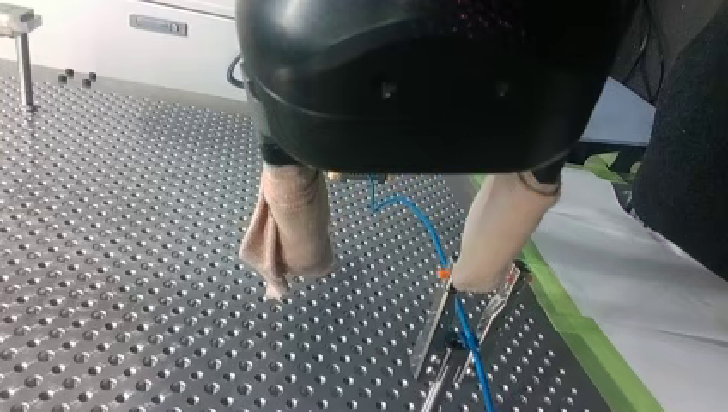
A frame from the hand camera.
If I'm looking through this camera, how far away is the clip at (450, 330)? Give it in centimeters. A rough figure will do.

Around 23 centimeters.

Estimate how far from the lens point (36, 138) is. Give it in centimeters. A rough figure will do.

Roughly 55 centimeters from the viewpoint.

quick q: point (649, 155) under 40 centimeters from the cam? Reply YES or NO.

NO

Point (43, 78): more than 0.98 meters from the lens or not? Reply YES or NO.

NO

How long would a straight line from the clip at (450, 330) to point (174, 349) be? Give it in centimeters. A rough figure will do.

Roughly 21 centimeters in a straight line.

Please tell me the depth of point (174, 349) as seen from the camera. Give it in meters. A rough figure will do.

The camera is 0.35 meters from point (174, 349).

